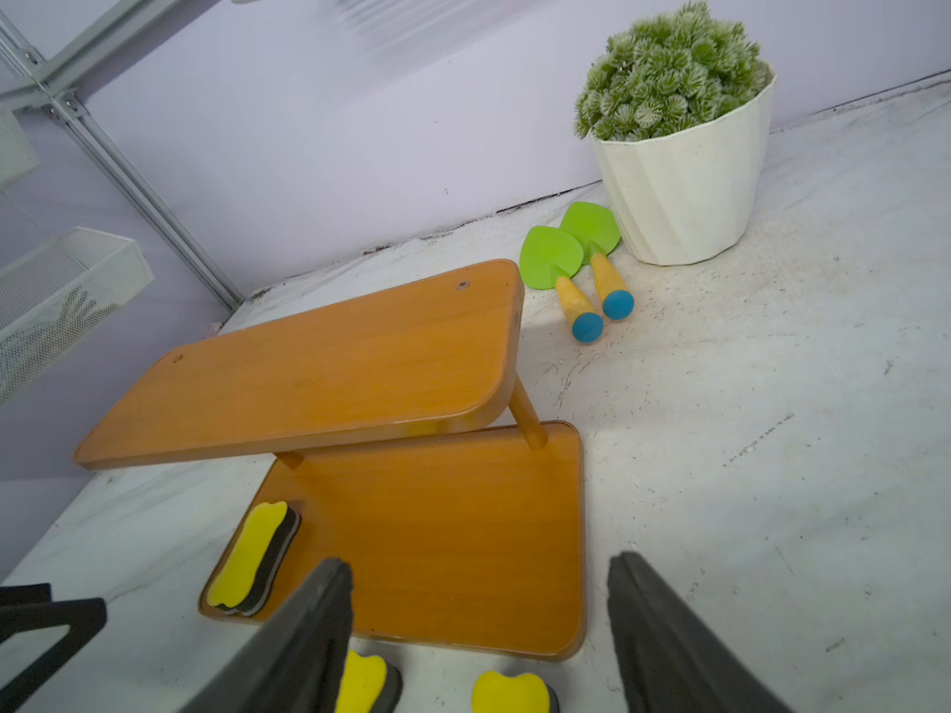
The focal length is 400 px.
Is the tool tip left of the green plant? Answer in JSON.
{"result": true}
In a straight line, how far is the yellow eraser located at (239, 587) from the fingertips? Give it in inches. Answer in JSON.
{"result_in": 10.7}
Homework: in the wrist camera image, how far above or below the gripper axis is the green plant? Give it in inches. Answer in JSON. Count down as positive.
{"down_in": -5.0}
